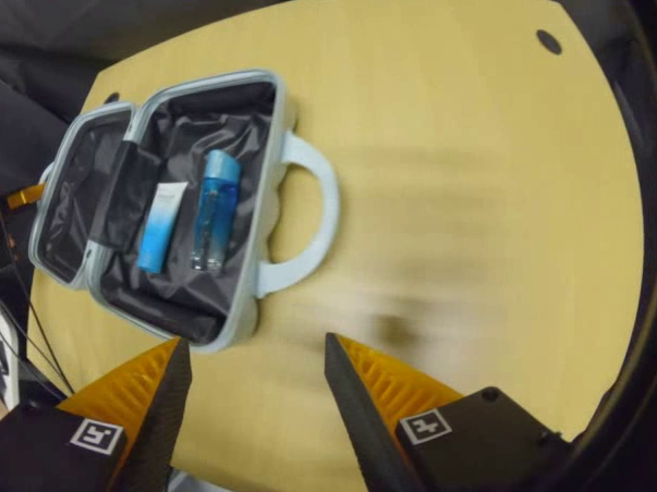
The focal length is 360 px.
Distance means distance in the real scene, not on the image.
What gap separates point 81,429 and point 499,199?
1.212 feet

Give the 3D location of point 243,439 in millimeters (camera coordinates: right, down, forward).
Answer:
(-86, 278, 359)

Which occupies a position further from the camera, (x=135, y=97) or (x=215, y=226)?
(x=135, y=97)

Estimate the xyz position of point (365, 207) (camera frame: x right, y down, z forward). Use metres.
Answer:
(0.041, -0.046, 0.369)

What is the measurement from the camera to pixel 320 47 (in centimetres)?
42.8

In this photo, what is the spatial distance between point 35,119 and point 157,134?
483 millimetres

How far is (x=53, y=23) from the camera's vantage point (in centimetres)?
38.0

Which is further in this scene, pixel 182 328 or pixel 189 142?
pixel 189 142

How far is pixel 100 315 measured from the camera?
0.441 metres

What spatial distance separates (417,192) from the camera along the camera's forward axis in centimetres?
35.1

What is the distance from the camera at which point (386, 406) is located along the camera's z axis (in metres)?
0.103

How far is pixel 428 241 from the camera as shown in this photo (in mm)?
338

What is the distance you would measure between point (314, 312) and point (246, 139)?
234 mm

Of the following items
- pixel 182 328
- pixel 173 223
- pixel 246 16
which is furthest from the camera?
pixel 246 16

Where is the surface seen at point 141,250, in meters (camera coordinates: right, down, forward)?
(-0.222, 0.013, 0.371)

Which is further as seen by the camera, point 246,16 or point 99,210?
point 246,16

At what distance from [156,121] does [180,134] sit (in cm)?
4.5

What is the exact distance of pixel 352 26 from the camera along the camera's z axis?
0.415 metres

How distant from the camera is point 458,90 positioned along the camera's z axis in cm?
35.4

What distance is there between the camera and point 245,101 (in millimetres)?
362

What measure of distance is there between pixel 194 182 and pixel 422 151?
0.271 metres

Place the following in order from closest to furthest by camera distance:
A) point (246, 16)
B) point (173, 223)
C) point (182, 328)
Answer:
1. point (182, 328)
2. point (173, 223)
3. point (246, 16)

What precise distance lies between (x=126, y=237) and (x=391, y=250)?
1.048 ft
